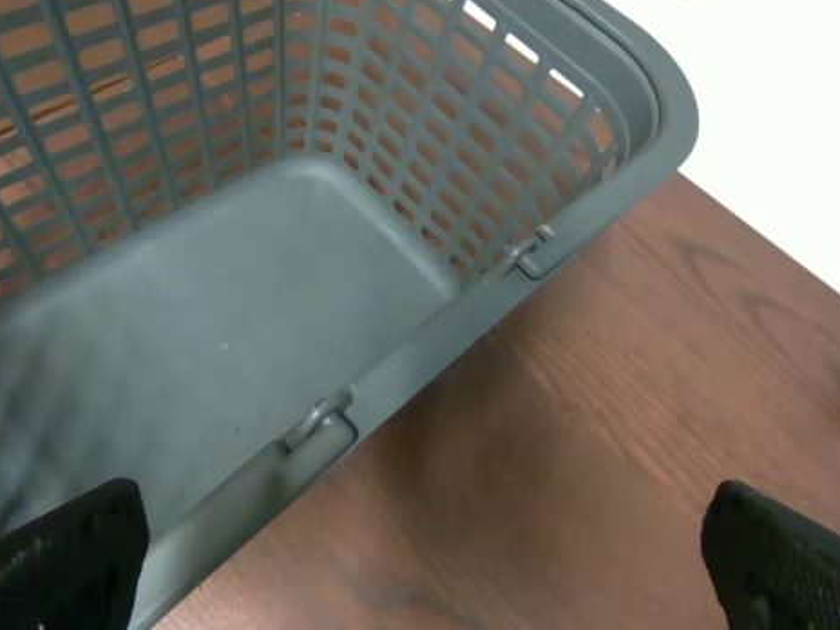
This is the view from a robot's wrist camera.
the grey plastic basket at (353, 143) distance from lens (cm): 49.9
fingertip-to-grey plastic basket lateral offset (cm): left by 5.7
